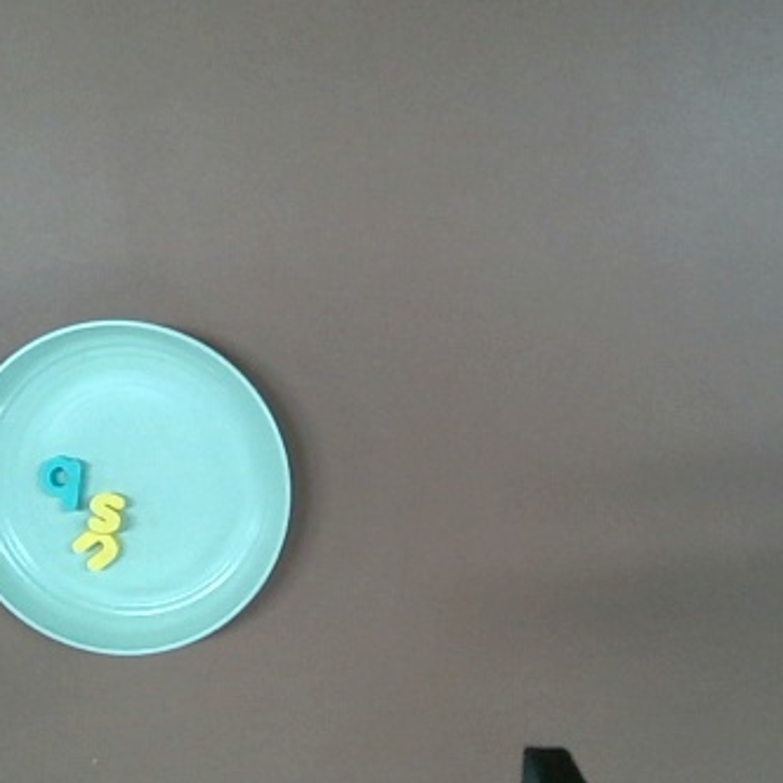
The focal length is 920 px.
Ignoring sideways offset, the blue plate at pixel (170, 430) is ahead of the fingertips along the approach axis by 38.7 cm.
To grasp the blue plate at pixel (170, 430), the jaws have to slide left.
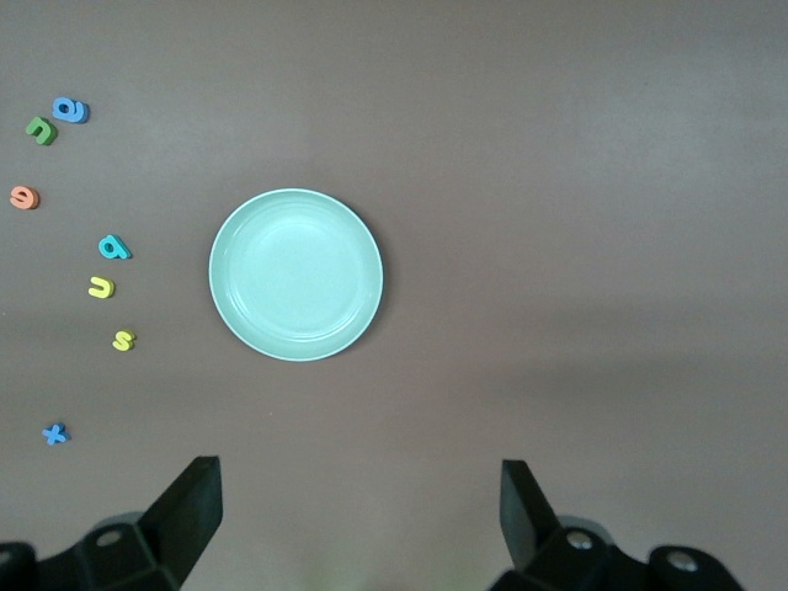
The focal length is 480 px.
Ignoring sideways offset, the blue plate at pixel (297, 267) is ahead of the fingertips along the approach axis by 40.6 cm.
To grasp the blue plate at pixel (297, 267), the jaws have to slide left.
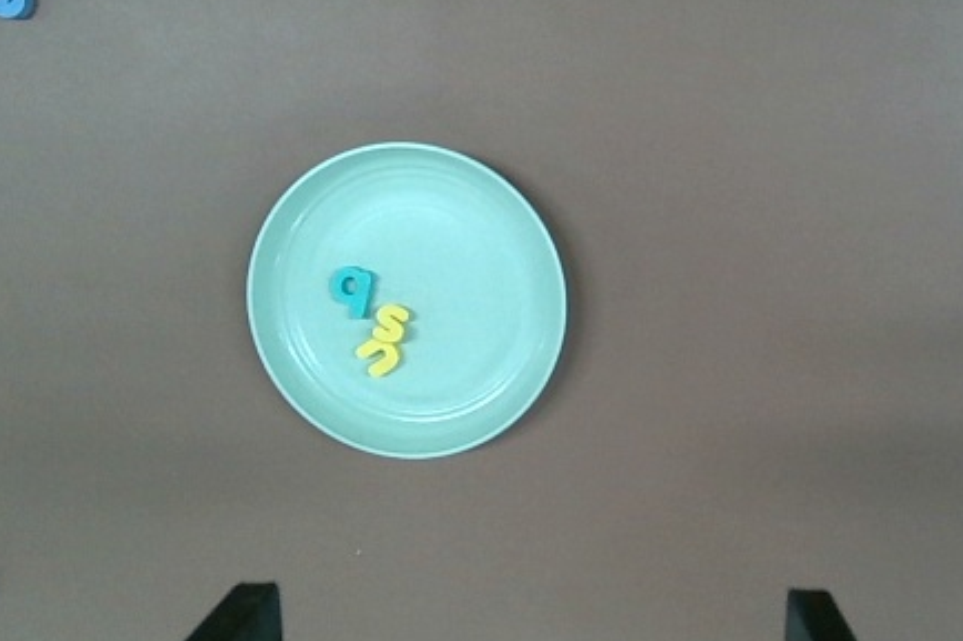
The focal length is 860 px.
Ignoring sideways offset, the blue plate at pixel (455, 249) is ahead of the fingertips along the approach axis by 38.8 cm.
To grasp the blue plate at pixel (455, 249), the jaws have to slide left.
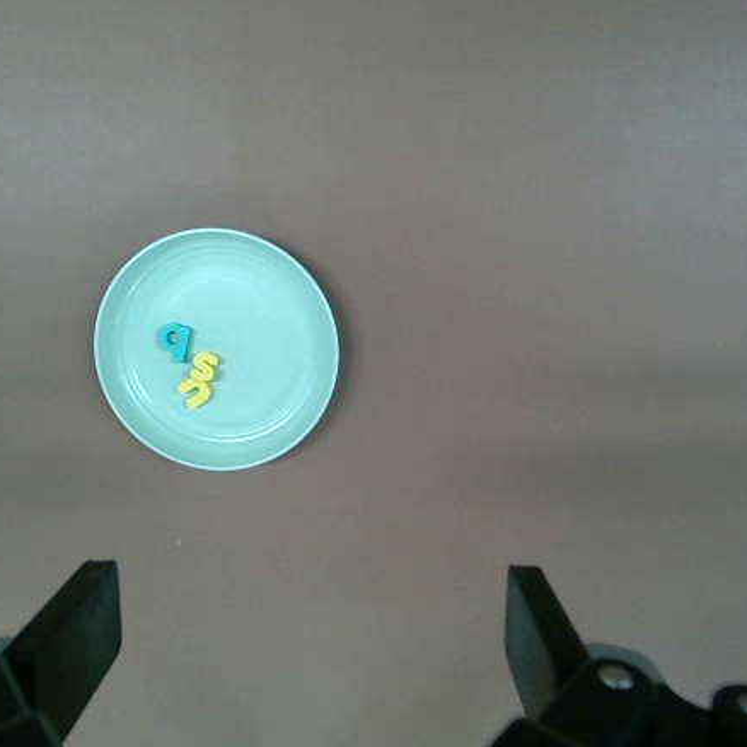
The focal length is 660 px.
Ignoring sideways offset, the blue plate at pixel (249, 302) is ahead of the fingertips along the approach axis by 38.9 cm.
To grasp the blue plate at pixel (249, 302), the jaws have to slide left.
